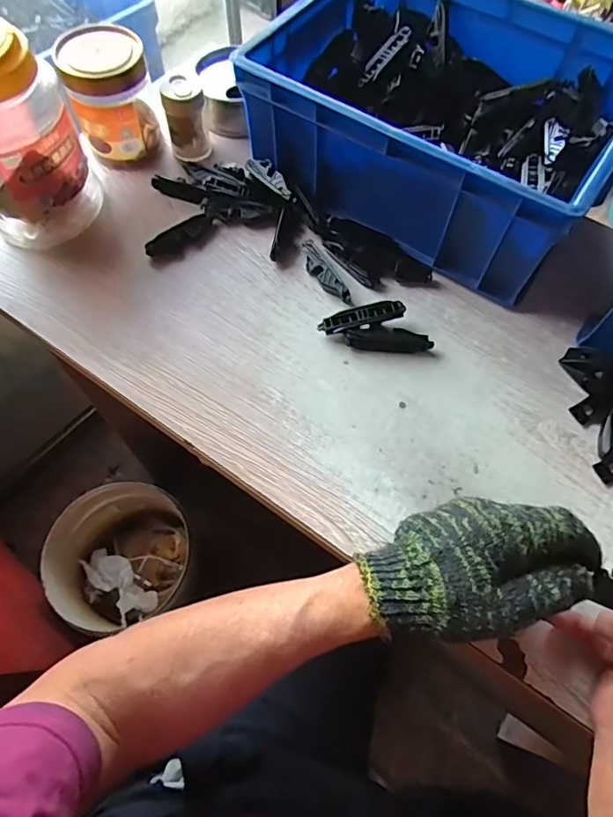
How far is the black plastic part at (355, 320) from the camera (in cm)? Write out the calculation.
Edge pixels: (317, 327), (405, 307)
Actual size ≈ 8.5 cm
Size in the image = √((405 − 317)² + (327 − 307)²) = 90 px
Focal length ≈ 490 px
Depth = focal length × actual size / size in the image = 490 × 8.5 / 90 = 46.3 cm
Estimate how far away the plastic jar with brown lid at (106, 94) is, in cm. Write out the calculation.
Edge pixels: (92, 23), (122, 164)
Actual size ≈ 15.1 cm
Size in the image = √((122 − 92)² + (164 − 23)²) = 144 px
Depth = focal length × actual size / size in the image = 490 × 15.1 / 144 = 51.4 cm
